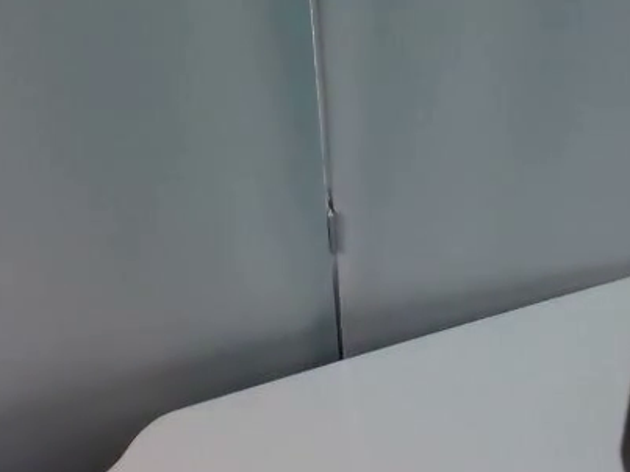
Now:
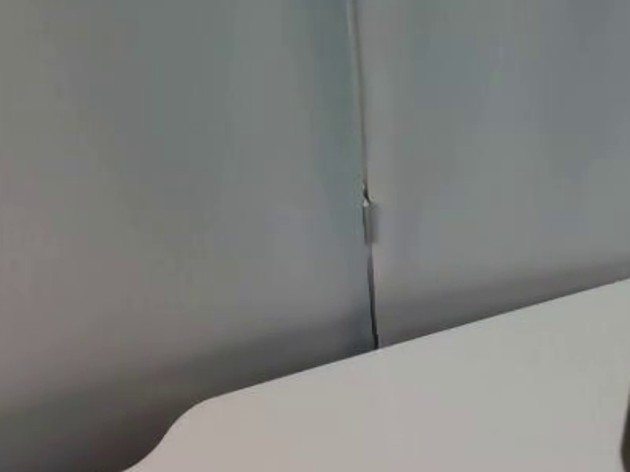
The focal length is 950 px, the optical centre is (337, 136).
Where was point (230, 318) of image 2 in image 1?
[194, 329]
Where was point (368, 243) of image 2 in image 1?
[333, 252]
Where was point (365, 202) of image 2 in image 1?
[329, 212]
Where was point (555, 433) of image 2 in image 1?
[520, 443]
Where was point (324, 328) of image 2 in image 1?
[289, 339]
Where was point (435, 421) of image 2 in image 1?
[400, 431]
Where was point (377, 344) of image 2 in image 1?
[342, 354]
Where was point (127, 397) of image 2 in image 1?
[88, 410]
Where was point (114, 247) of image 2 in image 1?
[75, 258]
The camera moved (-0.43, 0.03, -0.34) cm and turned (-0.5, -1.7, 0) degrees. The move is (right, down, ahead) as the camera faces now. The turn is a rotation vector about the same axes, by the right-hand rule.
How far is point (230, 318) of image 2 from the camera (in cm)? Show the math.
Same point in image 1: (194, 329)
Lens distortion: small
Corrected for the turn = (194, 329) rotated by (0.5, 1.7, 0) degrees = (223, 320)
Parallax in x = 223 - 230 = -7 px, too small to triangulate
Depth ≈ 61.6 cm
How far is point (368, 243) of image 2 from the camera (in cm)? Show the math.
Same point in image 1: (333, 252)
Lens distortion: small
Corrected for the turn = (333, 252) rotated by (0.5, 1.7, 0) degrees = (361, 244)
Parallax in x = 361 - 368 = -7 px, too small to triangulate
Depth ≈ 60.6 cm
